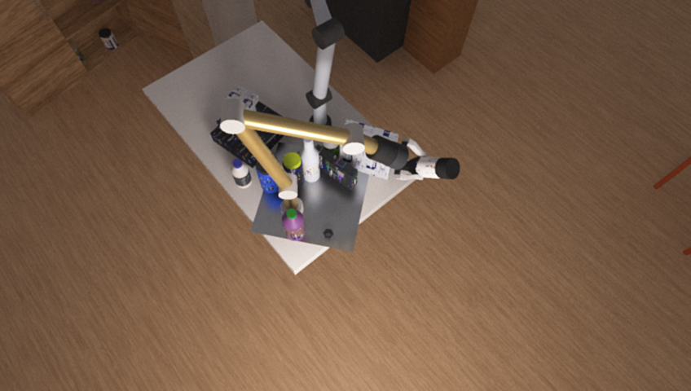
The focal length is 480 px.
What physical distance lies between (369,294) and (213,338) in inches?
29.82

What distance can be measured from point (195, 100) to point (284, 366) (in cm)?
122.1

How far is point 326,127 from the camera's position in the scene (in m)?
1.211

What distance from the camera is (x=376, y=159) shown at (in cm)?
129.1

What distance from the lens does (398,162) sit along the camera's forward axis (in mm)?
1318

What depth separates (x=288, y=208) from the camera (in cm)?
157.3

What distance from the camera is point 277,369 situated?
2151mm

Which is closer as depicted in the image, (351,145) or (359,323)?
(351,145)

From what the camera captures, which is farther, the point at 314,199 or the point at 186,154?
the point at 186,154

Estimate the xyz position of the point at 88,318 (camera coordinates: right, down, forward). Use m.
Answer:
(-1.203, 0.578, 2.237)

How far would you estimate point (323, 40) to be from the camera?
1277 millimetres

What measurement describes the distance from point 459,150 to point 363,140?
1572mm

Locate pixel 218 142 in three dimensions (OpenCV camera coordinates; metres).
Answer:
(-0.457, -0.190, 1.725)

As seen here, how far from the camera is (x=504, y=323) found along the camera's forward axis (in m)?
2.260

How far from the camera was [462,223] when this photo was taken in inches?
97.94

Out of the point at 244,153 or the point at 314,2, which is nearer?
the point at 314,2

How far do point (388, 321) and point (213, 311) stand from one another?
826mm
